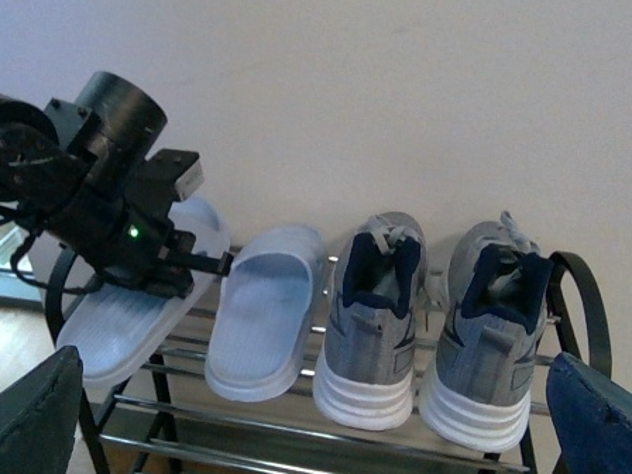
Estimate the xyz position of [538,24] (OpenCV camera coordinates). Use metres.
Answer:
(0.197, -0.190, 0.518)

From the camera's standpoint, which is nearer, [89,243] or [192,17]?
[89,243]

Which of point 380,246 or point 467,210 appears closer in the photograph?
point 380,246

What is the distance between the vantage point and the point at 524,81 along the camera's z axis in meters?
0.544

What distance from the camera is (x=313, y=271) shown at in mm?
560

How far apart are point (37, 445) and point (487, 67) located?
1.762ft

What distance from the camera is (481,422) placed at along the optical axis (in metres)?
0.437

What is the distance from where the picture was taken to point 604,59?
1.733 feet

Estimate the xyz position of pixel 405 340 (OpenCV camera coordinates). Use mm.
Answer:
(70, 82, 453)

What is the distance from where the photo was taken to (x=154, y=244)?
16.19 inches

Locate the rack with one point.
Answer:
[298,462]

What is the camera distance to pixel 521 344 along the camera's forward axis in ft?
1.384

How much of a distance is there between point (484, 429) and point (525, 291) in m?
0.110

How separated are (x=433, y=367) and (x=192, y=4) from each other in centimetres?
40.5

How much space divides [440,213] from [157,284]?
32.2 cm

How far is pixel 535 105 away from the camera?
0.554m

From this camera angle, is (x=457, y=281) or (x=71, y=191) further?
(x=457, y=281)

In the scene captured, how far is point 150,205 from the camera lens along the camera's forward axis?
1.337 ft
